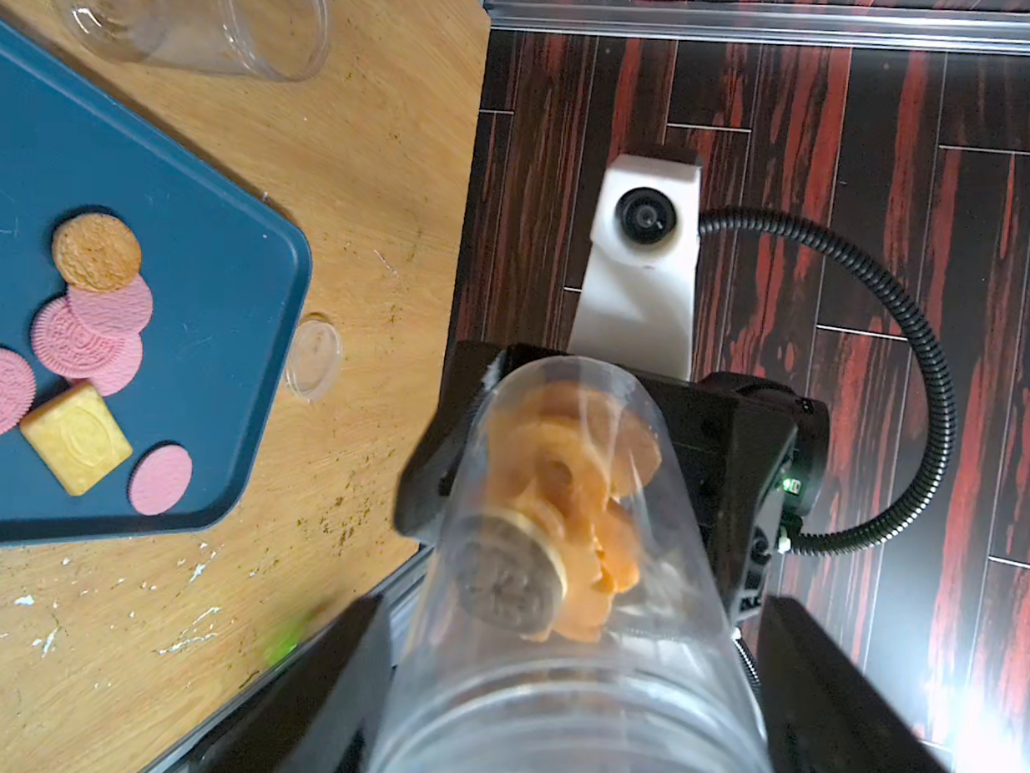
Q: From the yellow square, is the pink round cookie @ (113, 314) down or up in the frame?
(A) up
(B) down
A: A
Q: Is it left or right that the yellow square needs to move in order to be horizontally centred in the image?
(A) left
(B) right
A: B
